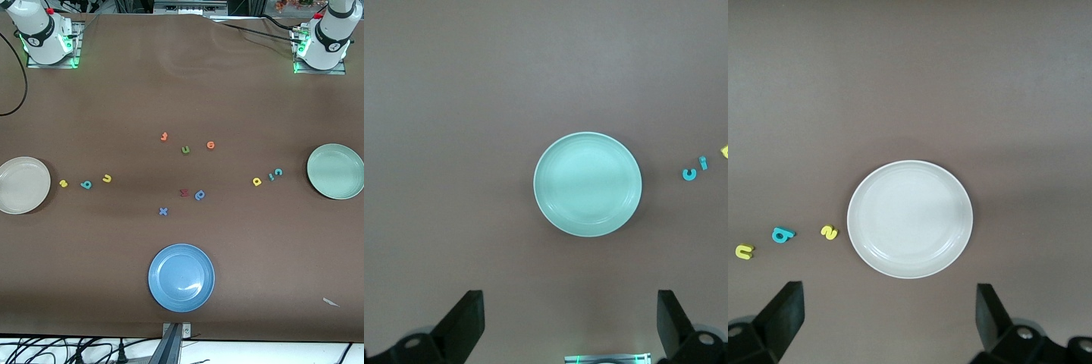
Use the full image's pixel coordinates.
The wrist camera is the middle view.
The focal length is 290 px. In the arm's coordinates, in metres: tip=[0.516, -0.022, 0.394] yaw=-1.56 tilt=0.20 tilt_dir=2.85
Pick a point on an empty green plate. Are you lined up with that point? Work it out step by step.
Empty green plate: pixel (588, 184)
Going straight down, the gripper lands at: (596, 159)
Offset right in the image ≈ -0.018 m
Offset up in the image ≈ -0.047 m
Image right, in the arm's axes = (cos(yaw), sin(yaw)) = (cos(-1.56), sin(-1.56)) = (0.011, -1.000)
Image up, in the arm's axes = (-sin(yaw), cos(yaw)) = (1.000, 0.011)
Move = offset right × image right + offset up × image up = -0.018 × (0.011, -1.000) + (-0.047) × (1.000, 0.011) = (-0.047, 0.017) m
Target = tip + move = (0.516, -0.022) + (-0.047, 0.017) = (0.469, -0.005) m
Length of the move = √((-0.047)² + 0.017²) = 0.050 m
Lined up (within 0.02 m)? 0.050 ≥ 0.02, so no
